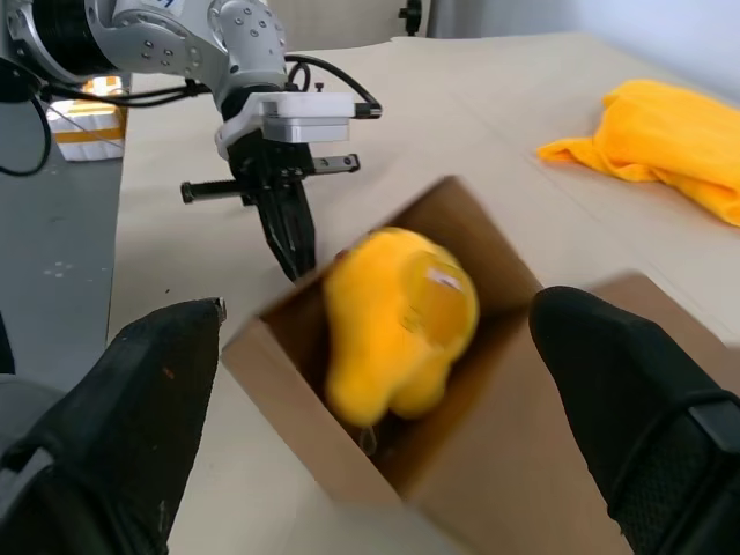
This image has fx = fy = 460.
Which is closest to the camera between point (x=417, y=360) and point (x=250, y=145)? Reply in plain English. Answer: Closer: point (x=417, y=360)
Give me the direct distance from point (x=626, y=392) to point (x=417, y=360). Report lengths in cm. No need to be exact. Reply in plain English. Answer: ~13 centimeters
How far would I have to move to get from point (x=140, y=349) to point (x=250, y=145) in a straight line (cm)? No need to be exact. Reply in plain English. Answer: roughly 23 centimeters
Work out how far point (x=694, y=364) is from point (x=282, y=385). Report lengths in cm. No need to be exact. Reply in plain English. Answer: Roughly 14 centimeters in a straight line.
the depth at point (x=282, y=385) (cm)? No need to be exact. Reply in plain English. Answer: It's roughly 17 centimeters from the lens.
